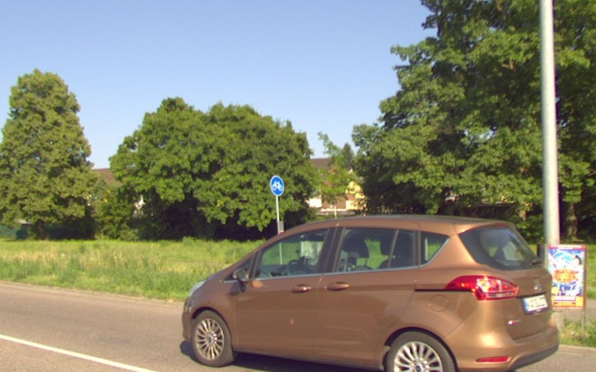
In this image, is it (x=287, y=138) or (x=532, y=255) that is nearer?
(x=532, y=255)

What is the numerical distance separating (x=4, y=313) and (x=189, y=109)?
3696cm

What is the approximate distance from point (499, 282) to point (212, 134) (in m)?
40.2

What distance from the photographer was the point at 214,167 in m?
49.2

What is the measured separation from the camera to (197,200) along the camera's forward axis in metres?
43.5

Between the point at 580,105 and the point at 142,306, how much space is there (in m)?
35.8

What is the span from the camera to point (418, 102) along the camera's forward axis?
1666 inches

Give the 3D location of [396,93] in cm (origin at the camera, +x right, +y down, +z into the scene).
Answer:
(609, -562, 4102)

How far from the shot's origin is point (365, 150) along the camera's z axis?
42.1 meters

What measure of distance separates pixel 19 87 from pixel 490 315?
193 feet

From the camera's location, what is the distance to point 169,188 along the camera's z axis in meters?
43.0

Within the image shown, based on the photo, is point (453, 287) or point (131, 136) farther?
point (131, 136)

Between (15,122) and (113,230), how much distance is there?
42.2ft

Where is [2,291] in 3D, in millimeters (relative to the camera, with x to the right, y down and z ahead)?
(-7092, 2467, 14896)

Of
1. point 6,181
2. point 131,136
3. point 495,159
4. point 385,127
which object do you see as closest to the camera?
point 495,159

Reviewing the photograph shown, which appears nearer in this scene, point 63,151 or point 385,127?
point 385,127

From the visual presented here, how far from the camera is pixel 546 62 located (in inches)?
357

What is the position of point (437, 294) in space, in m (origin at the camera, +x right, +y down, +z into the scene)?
(1.10, 0.84, 5.15)

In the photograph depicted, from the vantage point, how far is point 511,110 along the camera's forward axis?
3666 centimetres

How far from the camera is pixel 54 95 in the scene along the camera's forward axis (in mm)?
55340

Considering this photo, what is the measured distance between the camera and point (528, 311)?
4.71 meters

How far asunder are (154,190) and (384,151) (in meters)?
16.6

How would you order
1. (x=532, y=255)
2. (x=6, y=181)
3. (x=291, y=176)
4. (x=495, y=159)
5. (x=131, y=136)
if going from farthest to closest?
(x=6, y=181) > (x=131, y=136) > (x=291, y=176) > (x=495, y=159) > (x=532, y=255)
